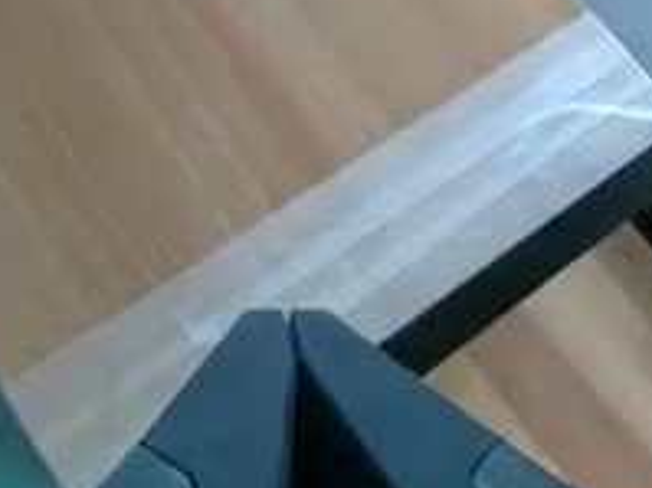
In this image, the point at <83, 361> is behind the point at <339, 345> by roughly one hundred forty-eight millimetres.
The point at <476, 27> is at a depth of three hundred four millimetres.
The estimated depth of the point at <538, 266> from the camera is two hundred forty-seven millimetres.
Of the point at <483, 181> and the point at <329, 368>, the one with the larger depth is the point at <483, 181>.
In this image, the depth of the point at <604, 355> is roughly four hundred forty-eight millimetres.
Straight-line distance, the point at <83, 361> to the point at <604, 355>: two hundred sixty-two millimetres.
